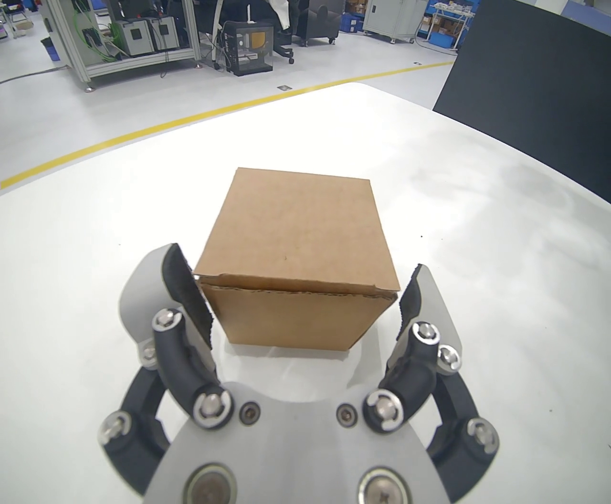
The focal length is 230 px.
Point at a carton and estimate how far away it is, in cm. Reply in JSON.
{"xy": [296, 258], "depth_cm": 9.7}
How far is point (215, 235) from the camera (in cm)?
10.1
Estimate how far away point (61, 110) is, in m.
1.71
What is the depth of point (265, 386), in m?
0.14
